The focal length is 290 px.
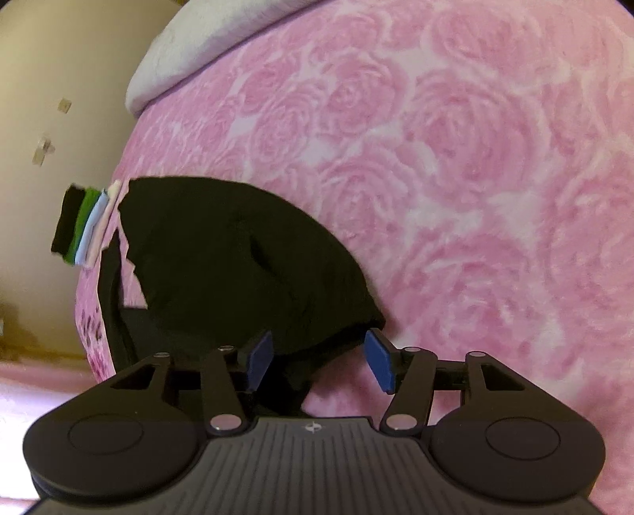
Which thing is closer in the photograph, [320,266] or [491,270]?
[491,270]

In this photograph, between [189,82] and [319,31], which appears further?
[189,82]

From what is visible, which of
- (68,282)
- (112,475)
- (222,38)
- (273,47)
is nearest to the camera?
(112,475)

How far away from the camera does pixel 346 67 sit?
0.300 meters

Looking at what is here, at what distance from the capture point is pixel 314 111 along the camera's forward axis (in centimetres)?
31.3

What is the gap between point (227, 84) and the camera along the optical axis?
49.9 cm

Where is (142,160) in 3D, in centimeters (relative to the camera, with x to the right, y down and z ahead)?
(-53.8, -34.3, 77.6)

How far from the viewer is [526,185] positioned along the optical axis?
0.531ft

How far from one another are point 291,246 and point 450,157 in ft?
0.494

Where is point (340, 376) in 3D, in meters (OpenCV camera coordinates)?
(0.020, 0.080, 0.212)

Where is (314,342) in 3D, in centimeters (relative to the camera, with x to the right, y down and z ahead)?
(0.0, 5.2, 20.9)

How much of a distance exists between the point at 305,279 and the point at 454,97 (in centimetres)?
20.6

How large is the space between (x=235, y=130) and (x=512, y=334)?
0.448 meters

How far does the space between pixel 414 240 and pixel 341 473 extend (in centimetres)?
18.7

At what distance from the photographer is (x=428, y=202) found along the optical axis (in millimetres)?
208

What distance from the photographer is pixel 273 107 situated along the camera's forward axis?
0.371m

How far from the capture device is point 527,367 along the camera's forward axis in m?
0.140

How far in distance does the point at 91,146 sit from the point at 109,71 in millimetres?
566

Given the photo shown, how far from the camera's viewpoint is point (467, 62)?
0.201m

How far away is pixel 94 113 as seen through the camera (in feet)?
4.566

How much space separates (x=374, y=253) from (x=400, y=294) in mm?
39

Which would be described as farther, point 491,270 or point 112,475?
point 491,270

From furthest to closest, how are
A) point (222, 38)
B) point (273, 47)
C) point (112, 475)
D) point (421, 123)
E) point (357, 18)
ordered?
point (222, 38), point (273, 47), point (357, 18), point (421, 123), point (112, 475)
